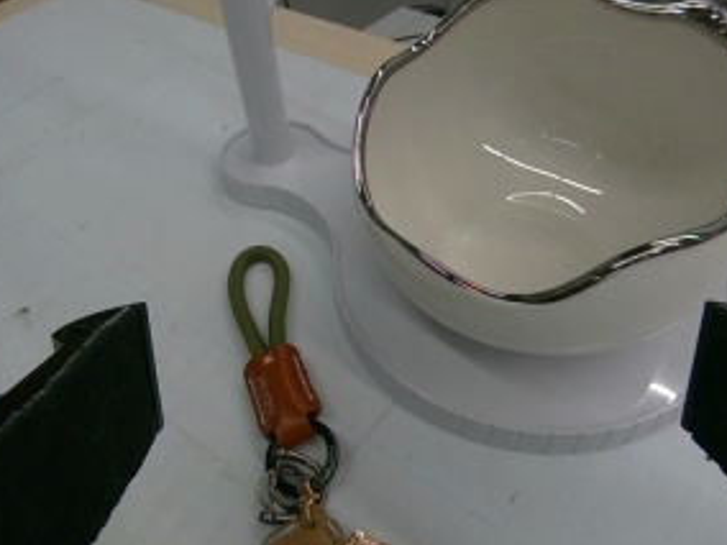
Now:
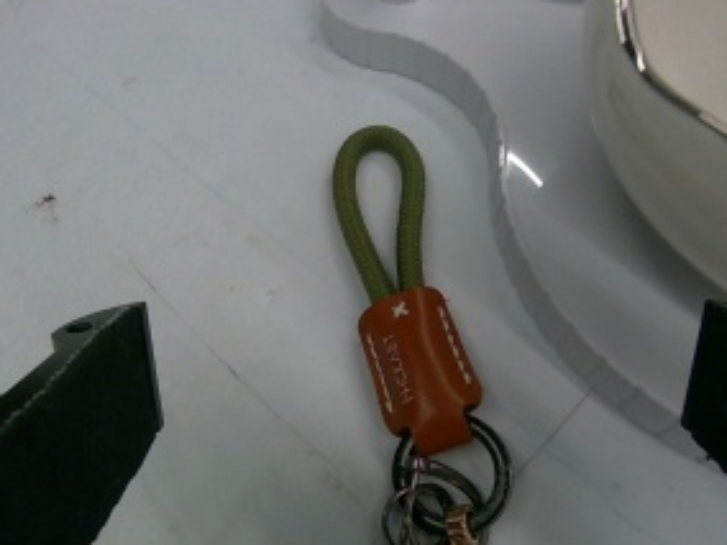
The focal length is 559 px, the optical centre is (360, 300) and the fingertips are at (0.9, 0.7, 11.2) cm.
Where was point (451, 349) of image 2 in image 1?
[301, 380]
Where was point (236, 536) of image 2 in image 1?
[163, 516]
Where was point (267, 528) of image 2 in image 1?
[183, 509]
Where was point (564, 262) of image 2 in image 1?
[373, 322]
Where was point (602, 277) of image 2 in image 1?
[396, 330]
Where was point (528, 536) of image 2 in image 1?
[354, 492]
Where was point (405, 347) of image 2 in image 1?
[271, 381]
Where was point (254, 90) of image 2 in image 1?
[174, 227]
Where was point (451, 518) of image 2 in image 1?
[301, 483]
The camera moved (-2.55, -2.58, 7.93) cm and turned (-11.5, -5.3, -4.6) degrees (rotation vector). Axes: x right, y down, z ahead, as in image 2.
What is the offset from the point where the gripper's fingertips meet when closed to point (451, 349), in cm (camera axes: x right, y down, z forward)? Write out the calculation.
Match in image 1: (301, 380)
Lens distortion: small
Without the rotation = (301, 380) rotated by (11.5, 5.3, 4.6) degrees = (352, 264)
Shift in x = 352 − 451 = -99 px
Pixels from centre = 352 − 360 = -8 px
Depth = (focal length × move right − pixels from centre × move ahead) ÷ shift = (559 × (-2.55) − (-8) × 7.93) ÷ (-99) = (-1425.45 − (-63.44)) ÷ (-99) = -1362.01 ÷ (-99) = 13.8 cm
Right of the camera = (x − centre x) × depth ÷ focal length = (451 − 360) × 13.8 ÷ 559 = 2.2 cm
Down from the camera = (y − centre y) × depth ÷ focal length = (349 − 300) × 13.8 ÷ 559 = 1.2 cm
From the fingertips = (right, down, depth) − fingertips = (2.2, 1.2, 13.8) − (0.9, 0.7, 11.2) = (1.3, 0.5, 2.6) cm
Is that point where the fingertips would close? no
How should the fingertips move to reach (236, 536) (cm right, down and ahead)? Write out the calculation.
Match in image 1: (163, 516)
Lens distortion: small
Without the rotation = (163, 516) rotated by (11.5, 5.3, 4.6) degrees = (217, 378)
Shift in y = 378 − 536 = -158 px
Pixels from centre = 378 − 300 = 78 px
Depth = (focal length × move down − pixels from centre × move ahead) ÷ shift = (559 × (-2.58) − 78 × 7.93) ÷ (-158) = (-1442.22 − 618.54) ÷ (-158) = -2060.76 ÷ (-158) = 13.0 cm
Right of the camera = (x − centre x) × depth ÷ focal length = (236 − 360) × 13.0 ÷ 559 = -2.9 cm
Down from the camera = (y − centre y) × depth ÷ focal length = (536 − 300) × 13.0 ÷ 559 = 5.5 cm
From the fingertips = (right, down, depth) − fingertips = (-2.9, 5.5, 13.0) − (0.9, 0.7, 11.2) = (-3.8, 4.8, 1.8) cm
Is that point where the fingertips would close? no
